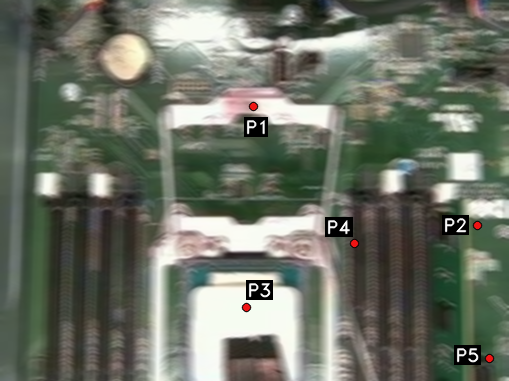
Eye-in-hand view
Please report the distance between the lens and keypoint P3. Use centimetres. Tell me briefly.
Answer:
It's 21.1 centimeters away.
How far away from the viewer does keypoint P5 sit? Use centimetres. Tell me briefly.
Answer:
The camera is 22.6 centimeters from keypoint P5.
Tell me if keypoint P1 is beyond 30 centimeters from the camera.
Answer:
no
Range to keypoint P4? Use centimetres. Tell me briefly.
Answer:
Depth: 22.0 centimeters.
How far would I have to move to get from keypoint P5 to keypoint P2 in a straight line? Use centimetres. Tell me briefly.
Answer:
Estimated: 5.5 centimeters.
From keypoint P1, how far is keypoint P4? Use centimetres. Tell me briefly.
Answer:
I'd say 8.1 centimeters.
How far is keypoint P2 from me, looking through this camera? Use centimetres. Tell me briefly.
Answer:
The camera is 22.7 centimeters from keypoint P2.
